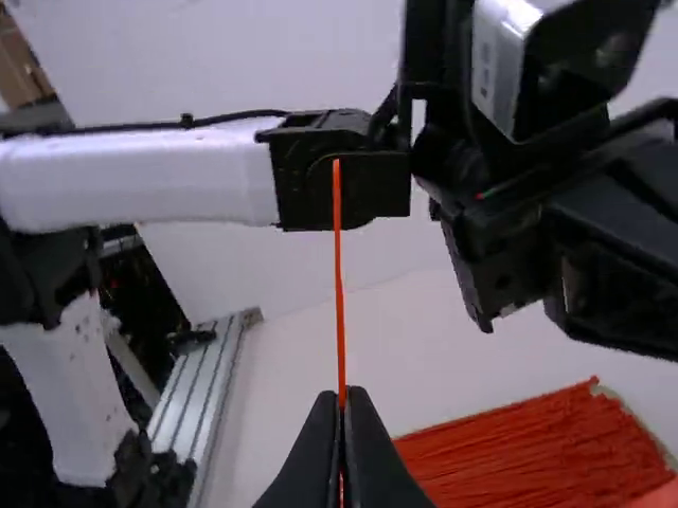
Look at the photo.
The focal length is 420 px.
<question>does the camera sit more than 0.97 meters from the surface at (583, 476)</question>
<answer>No</answer>
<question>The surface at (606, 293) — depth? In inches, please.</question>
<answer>5.7 inches</answer>
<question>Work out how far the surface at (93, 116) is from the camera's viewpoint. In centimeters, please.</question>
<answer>72.0 centimeters</answer>
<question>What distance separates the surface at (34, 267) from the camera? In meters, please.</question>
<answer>0.279 meters</answer>
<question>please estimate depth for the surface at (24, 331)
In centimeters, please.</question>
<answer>30.6 centimeters</answer>
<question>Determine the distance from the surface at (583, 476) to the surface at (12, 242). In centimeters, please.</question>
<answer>54.5 centimeters</answer>
